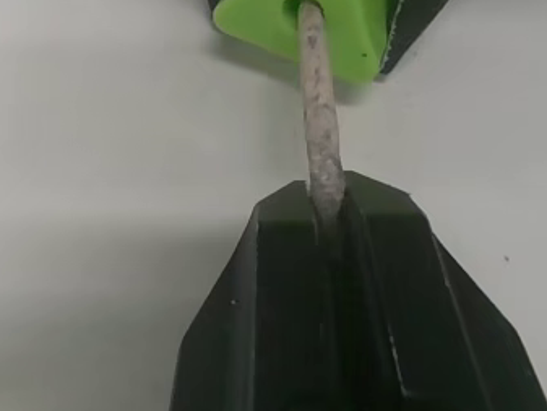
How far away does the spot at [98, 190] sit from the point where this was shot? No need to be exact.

About 120 millimetres

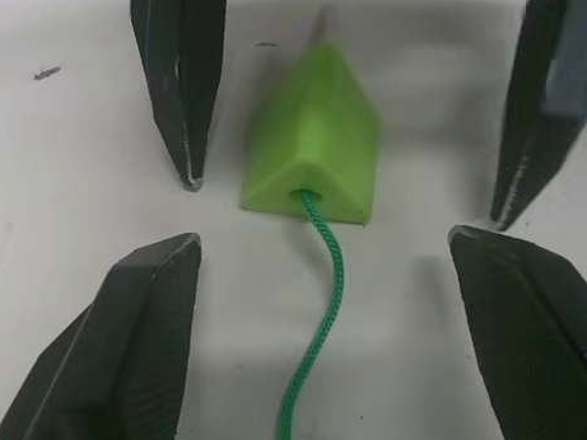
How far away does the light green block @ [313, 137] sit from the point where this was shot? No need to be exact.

About 103 millimetres

